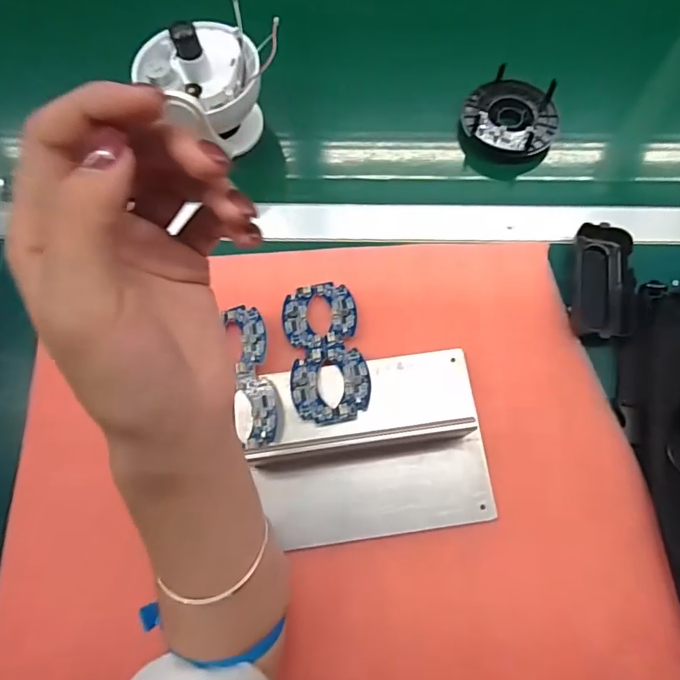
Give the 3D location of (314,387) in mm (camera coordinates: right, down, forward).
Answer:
(-20, 40, 385)

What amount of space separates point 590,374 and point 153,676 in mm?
379

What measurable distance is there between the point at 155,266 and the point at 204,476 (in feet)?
0.297

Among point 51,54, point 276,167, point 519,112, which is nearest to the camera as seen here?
point 519,112

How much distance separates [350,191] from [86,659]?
1.648 ft

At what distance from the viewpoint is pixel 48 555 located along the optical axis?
1.344ft

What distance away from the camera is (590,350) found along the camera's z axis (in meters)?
0.407

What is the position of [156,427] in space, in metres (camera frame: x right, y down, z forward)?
(-0.065, 0.031, 0.170)

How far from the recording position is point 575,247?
16.44 inches

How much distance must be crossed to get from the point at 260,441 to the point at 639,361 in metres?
0.329

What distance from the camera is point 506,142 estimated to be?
450mm

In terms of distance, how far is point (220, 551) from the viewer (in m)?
0.234

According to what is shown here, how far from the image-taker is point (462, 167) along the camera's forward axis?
516 millimetres

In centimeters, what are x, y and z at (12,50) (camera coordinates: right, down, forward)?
(-77.2, -69.0, 112.0)

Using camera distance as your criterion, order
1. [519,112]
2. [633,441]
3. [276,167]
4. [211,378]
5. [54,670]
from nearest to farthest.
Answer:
[211,378] < [633,441] < [54,670] < [519,112] < [276,167]

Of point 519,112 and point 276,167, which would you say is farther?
point 276,167

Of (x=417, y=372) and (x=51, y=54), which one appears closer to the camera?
(x=417, y=372)

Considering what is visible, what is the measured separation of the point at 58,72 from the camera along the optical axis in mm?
1213

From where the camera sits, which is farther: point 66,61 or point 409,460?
point 66,61

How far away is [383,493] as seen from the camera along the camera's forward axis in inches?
14.29

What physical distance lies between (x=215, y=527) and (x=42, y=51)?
1.413m

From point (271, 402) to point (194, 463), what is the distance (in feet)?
0.621

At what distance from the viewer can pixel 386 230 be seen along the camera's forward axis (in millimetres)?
442
